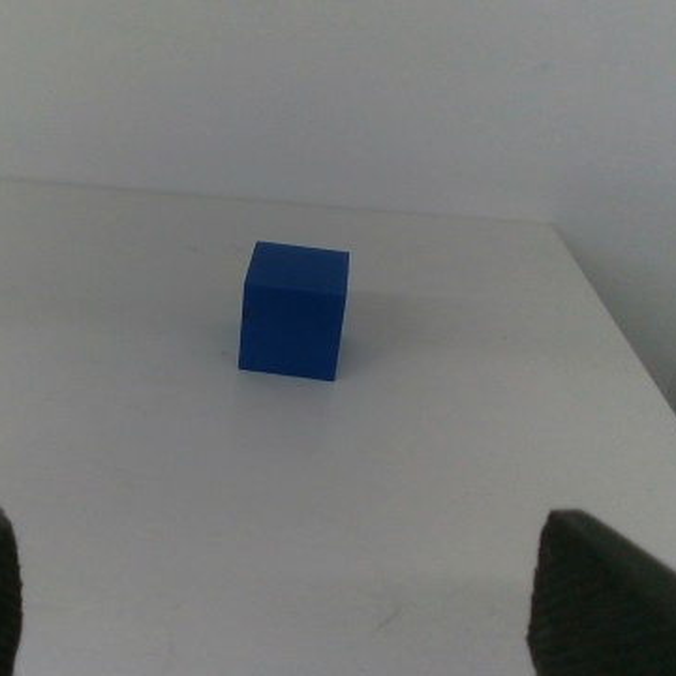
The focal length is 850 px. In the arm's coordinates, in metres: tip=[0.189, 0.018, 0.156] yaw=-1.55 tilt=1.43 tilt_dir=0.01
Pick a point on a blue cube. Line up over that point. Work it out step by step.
Blue cube: pixel (295, 308)
Where the gripper would land: below the picture
Error right in the picture ~ 0.028 m
Error up in the picture ~ 0.287 m
Picture right, in the arm's axes = (cos(yaw), sin(yaw)) = (cos(-1.55), sin(-1.55)) = (0.021, -1.000)
Picture up, in the arm's axes = (-sin(yaw), cos(yaw)) = (1.000, 0.021)
Move = error right * picture right + error up * picture up = 0.028 * (0.021, -1.000) + 0.287 * (1.000, 0.021) = (0.288, -0.022) m
Goal = tip + move = (0.189, 0.018) + (0.288, -0.022) = (0.477, -0.004) m
Length of the move = sqrt(0.288**2 + (-0.022)**2) = 0.289 m
Lined up to begin with (within 0.02 m)? 0.289 >= 0.02, so no
